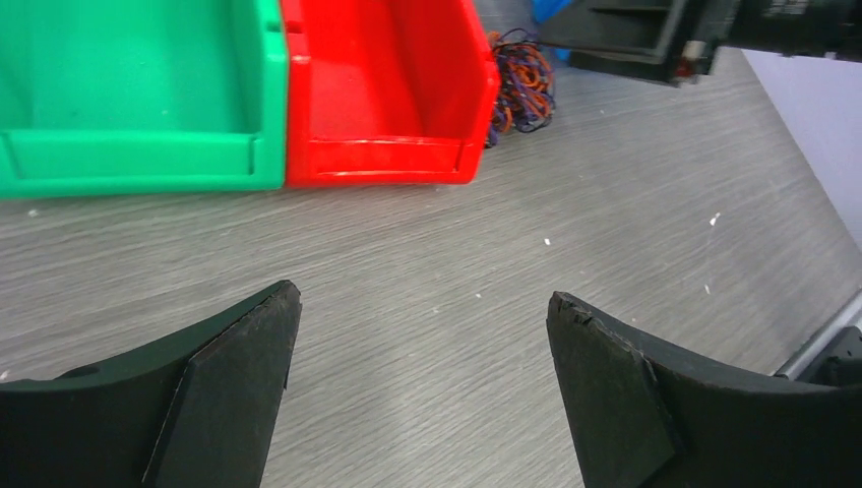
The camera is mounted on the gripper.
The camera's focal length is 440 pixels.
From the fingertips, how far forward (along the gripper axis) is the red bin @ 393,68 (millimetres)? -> around 231 millimetres
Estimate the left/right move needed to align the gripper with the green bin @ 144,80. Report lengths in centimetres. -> left: 15.7 centimetres
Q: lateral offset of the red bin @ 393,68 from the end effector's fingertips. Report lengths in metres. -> left: 0.024 metres
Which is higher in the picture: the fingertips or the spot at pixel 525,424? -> the fingertips
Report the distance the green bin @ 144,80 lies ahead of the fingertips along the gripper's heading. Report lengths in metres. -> around 0.146 metres
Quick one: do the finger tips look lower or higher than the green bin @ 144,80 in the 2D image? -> lower
